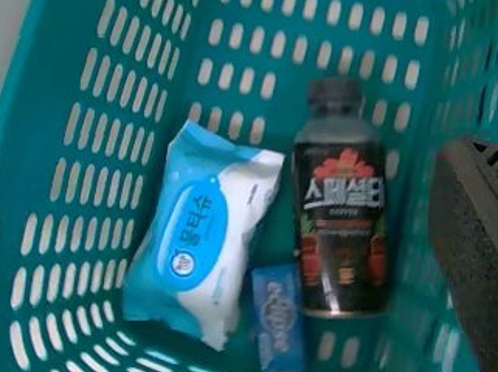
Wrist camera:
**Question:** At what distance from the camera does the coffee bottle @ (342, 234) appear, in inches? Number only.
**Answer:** 15.8

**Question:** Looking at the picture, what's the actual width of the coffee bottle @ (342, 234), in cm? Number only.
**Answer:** 6.2

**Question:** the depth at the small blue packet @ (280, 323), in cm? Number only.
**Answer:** 44.0

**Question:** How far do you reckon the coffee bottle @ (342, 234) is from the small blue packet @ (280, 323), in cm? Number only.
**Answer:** 9.1

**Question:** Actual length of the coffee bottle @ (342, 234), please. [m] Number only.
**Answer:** 0.163

